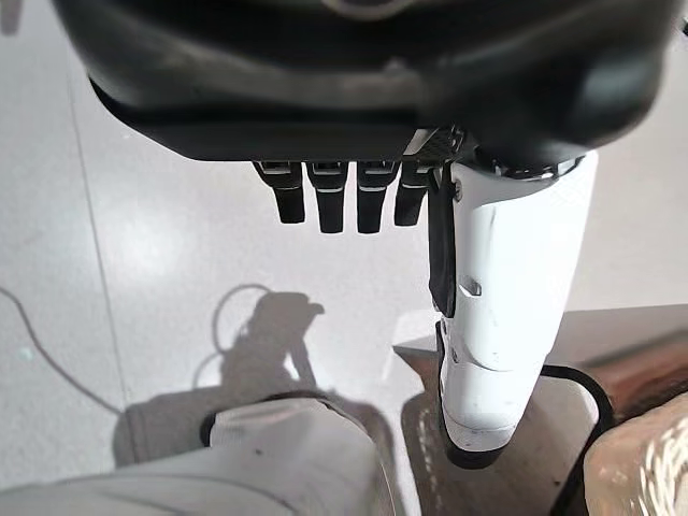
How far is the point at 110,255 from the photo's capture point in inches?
20.95

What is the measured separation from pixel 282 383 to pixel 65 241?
0.390m

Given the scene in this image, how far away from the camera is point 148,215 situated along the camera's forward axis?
56.5 cm

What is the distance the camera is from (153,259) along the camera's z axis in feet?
1.778

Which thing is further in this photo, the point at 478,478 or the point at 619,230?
the point at 619,230

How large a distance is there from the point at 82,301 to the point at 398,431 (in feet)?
1.633

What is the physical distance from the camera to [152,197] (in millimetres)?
576

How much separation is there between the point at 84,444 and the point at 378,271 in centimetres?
47.3

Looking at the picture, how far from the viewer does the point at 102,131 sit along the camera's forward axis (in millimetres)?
599

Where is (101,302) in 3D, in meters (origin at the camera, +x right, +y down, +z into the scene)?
(-0.364, 0.074, 0.507)

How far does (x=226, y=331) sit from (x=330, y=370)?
0.551 ft

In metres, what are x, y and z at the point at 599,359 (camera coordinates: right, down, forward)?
(0.204, 0.089, 0.289)

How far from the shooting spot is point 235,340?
1.722ft

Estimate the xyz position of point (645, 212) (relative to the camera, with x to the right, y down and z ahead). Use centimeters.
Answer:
(66.3, -9.0, 79.1)

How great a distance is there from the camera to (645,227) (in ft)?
2.544

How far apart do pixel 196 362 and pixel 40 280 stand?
0.253 metres

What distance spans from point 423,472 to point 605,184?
72.8cm

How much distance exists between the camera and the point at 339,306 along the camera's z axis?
1.879ft

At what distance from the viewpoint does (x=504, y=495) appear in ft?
1.718

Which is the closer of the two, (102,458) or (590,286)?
(102,458)

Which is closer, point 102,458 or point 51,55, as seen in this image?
point 102,458
